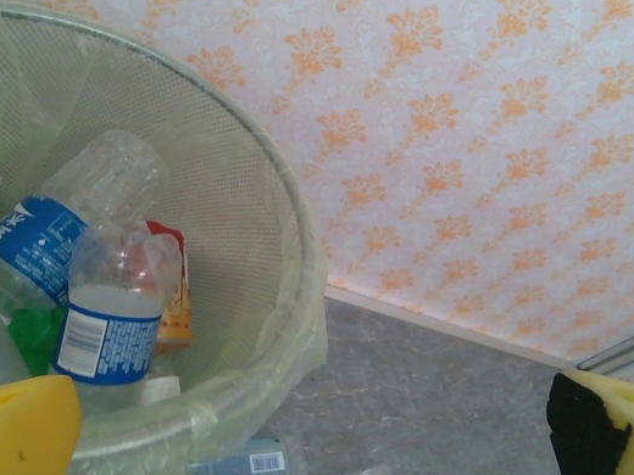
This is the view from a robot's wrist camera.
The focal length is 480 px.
Prompt: What depth does the camera see the pale-green bin near (285,207) at, in centimetres?
Response: It's about 30.7 centimetres away.

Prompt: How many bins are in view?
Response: There is one bin in view.

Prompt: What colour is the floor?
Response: Grey

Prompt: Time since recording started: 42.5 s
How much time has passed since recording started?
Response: 42.5 seconds

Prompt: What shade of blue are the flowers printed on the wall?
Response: The flowers on the wall are orange, not blue.

Prompt: Who's farther from the camera here, the spot at (115,289) or the spot at (115,217)?
Response: Looks like the spot at (115,217).

